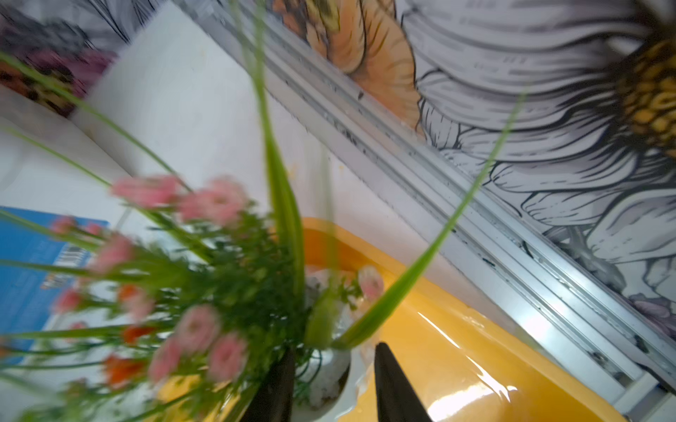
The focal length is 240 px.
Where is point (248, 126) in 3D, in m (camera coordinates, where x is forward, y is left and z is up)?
(0.270, 0.095, 0.100)

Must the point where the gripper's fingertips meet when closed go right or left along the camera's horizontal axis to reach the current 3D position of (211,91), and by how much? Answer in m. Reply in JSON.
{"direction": "left", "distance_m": 0.147}

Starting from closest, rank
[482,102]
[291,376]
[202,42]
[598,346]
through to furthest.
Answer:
[291,376] → [482,102] → [598,346] → [202,42]

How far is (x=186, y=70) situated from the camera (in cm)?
30.2

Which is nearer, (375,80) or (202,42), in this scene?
(375,80)

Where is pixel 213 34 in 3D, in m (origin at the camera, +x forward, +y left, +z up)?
(0.306, 0.153, 0.224)

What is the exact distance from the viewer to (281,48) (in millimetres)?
306

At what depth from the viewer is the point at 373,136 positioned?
0.26 meters

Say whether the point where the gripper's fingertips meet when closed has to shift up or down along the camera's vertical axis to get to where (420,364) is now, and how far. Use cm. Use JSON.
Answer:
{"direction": "down", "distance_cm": 5.9}

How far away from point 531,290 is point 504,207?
0.235 feet

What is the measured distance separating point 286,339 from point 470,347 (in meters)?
0.16

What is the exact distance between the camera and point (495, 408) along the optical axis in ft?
0.58

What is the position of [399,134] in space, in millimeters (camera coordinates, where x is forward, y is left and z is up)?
(260, -75, 88)

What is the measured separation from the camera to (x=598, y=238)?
0.575 ft

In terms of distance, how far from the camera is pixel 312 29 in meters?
0.27

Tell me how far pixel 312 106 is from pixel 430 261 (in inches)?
7.83

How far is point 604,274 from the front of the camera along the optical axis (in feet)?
0.64

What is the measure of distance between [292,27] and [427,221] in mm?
286

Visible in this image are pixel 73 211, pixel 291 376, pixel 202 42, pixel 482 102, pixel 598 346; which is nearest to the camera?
pixel 291 376

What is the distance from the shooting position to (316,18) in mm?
252

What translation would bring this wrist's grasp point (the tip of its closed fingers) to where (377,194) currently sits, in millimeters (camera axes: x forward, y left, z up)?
(132, -43, 74)

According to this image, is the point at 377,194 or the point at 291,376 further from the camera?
the point at 377,194

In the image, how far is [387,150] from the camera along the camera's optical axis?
253mm

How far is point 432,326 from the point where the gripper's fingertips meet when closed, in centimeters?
13.4

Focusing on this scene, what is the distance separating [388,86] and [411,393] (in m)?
0.24

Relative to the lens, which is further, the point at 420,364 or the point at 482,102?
the point at 420,364

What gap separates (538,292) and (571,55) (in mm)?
174
